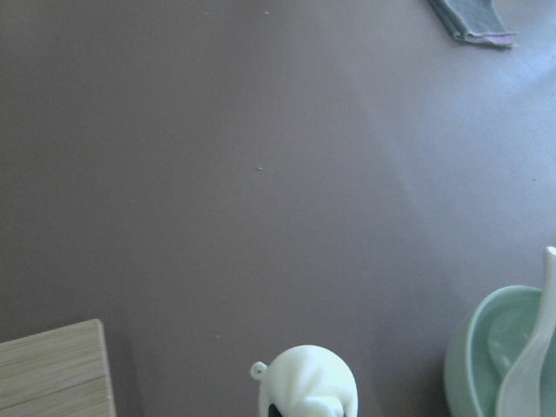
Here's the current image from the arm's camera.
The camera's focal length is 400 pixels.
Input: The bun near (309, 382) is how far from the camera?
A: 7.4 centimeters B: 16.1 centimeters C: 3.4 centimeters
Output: B
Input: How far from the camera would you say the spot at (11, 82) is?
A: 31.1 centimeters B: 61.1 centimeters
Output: A
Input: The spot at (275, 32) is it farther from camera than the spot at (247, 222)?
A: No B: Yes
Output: B
